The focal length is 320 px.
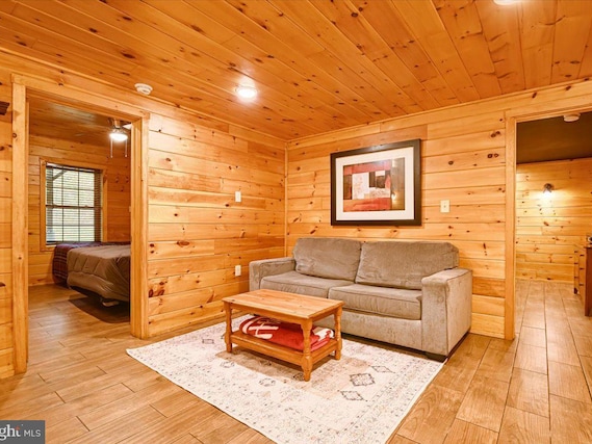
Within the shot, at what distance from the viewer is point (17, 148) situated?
7.55ft

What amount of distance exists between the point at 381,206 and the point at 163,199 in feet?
7.38

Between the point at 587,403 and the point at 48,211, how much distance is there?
7.20m

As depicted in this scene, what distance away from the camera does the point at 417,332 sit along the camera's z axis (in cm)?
245

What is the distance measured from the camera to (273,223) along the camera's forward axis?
4.27 metres

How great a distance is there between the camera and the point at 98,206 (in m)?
6.20

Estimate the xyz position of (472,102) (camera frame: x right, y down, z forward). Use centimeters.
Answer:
(167, -113, 297)

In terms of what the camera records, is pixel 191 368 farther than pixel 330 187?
No

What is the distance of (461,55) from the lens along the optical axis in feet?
7.07

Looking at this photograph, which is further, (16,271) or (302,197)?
(302,197)

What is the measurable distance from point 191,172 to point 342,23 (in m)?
2.10

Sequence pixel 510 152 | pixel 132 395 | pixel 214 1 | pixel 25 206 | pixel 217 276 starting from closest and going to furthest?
1. pixel 214 1
2. pixel 132 395
3. pixel 25 206
4. pixel 510 152
5. pixel 217 276

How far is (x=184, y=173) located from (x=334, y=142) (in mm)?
1822

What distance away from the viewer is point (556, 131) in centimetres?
411

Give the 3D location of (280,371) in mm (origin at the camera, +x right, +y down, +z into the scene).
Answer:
(-106, 1049, 2243)

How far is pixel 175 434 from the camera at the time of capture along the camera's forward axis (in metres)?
1.62

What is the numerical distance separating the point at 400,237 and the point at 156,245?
2450mm

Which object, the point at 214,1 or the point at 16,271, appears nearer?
the point at 214,1

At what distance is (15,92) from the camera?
2.27m

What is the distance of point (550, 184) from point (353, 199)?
4.59 metres

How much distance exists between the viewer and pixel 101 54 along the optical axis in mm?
2228

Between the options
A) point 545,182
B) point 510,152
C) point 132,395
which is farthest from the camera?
point 545,182

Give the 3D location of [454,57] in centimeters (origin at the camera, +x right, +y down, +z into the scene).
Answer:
(110, -114, 218)
